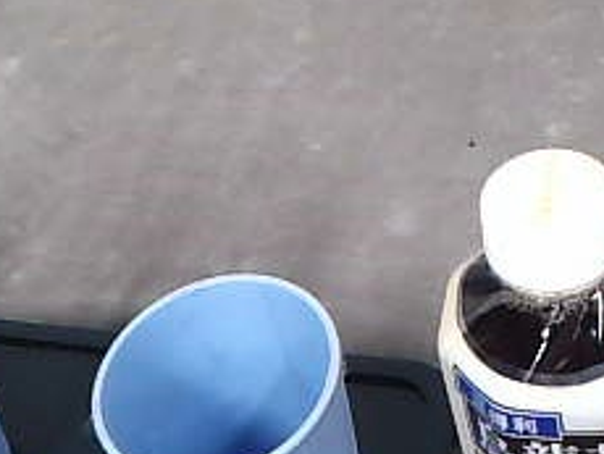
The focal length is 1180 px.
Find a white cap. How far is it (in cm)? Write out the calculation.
Location: (552, 224)
Opposite edges: (551, 150), (551, 292)
Apparent size = 292 - 150 = 142 px
Actual size: about 3.2 cm
Distance from the camera = focal length * actual size / apparent size = 1180 * 3.2 / 142 = 26.6 cm
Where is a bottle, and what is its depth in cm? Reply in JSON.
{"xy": [563, 329], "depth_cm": 27.1}
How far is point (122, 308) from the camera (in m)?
0.55
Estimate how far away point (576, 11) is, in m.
0.61
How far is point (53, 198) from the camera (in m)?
0.61
